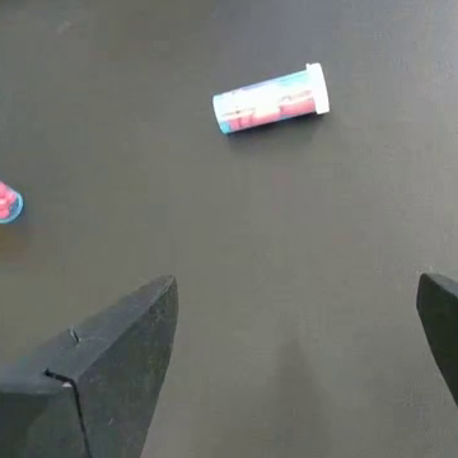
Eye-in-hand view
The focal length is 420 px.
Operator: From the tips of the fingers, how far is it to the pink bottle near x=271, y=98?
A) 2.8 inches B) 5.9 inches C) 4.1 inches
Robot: B)
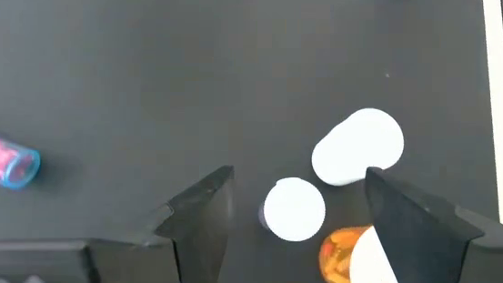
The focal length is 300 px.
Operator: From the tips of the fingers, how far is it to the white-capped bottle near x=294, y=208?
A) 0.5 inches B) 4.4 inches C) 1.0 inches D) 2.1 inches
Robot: C)
